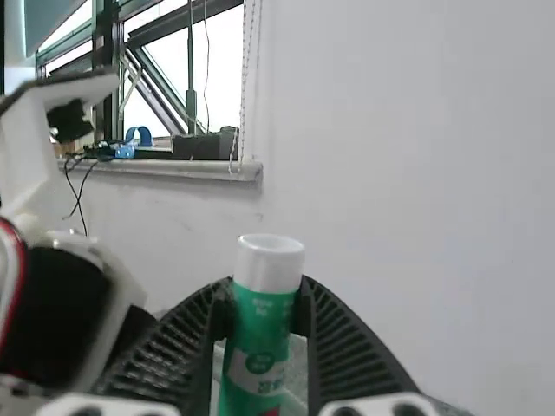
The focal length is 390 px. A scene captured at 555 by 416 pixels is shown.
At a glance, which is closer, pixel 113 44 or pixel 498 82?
pixel 498 82

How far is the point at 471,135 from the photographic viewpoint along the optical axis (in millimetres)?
465

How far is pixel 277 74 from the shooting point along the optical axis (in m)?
0.653

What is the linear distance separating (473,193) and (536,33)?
0.595 ft

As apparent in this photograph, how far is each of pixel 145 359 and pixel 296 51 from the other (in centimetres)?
60.7

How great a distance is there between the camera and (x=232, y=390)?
12.3 centimetres

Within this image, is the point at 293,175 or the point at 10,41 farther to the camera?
the point at 10,41

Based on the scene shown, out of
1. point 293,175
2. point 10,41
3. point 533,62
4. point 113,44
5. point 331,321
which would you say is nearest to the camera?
point 331,321

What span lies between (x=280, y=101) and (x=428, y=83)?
0.249m

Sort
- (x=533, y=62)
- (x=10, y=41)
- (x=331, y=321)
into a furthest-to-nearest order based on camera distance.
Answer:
(x=10, y=41)
(x=533, y=62)
(x=331, y=321)

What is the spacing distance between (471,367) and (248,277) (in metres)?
0.496

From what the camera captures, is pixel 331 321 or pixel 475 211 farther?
pixel 475 211

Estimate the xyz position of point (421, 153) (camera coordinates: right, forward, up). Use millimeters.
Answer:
(176, 508, 71)

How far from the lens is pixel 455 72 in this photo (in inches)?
18.50

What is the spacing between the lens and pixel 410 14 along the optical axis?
49.9 cm

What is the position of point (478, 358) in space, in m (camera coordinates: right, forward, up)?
(0.243, 0.494, -0.189)

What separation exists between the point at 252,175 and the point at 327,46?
25.5 cm

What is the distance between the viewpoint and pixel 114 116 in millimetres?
1347

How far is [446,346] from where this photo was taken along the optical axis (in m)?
0.521

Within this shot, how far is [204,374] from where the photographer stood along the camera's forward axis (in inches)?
3.51

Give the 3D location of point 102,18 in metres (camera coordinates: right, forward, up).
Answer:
(-0.652, 1.398, 0.678)

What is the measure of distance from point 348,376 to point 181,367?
1.44 inches

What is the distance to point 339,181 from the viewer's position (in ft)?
1.958
